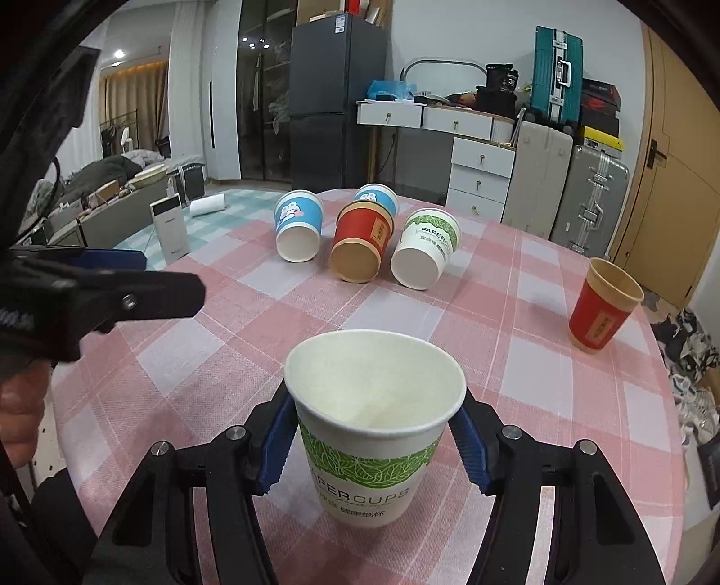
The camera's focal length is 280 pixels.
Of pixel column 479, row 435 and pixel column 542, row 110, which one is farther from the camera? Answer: pixel column 542, row 110
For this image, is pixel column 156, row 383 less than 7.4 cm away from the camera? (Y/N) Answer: N
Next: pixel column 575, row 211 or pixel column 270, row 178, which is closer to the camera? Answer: pixel column 575, row 211
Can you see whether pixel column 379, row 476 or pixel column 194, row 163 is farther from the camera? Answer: pixel column 194, row 163
